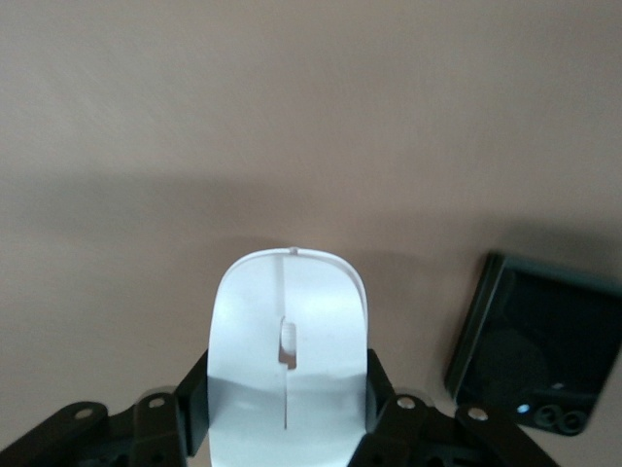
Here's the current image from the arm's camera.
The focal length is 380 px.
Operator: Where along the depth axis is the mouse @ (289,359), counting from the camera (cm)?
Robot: Around 12.5 cm
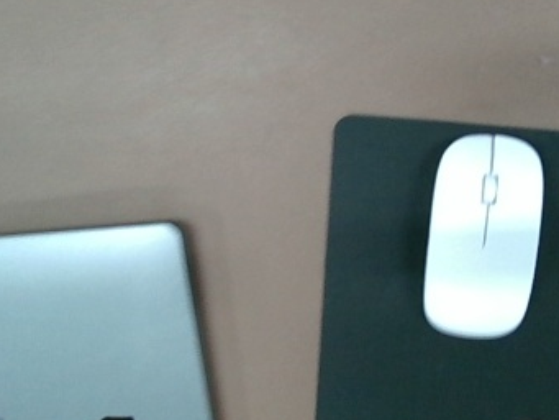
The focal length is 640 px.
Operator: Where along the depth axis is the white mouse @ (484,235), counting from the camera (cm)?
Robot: Around 32.9 cm
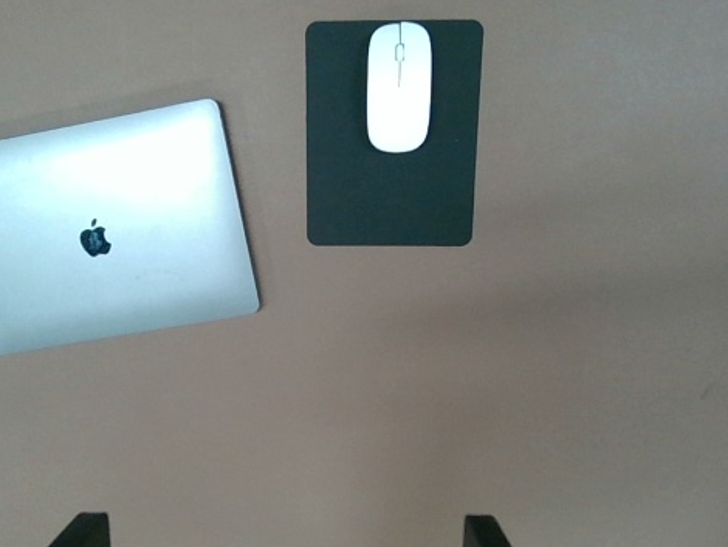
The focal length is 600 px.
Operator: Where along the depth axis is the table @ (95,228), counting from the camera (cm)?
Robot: Around 59.3 cm
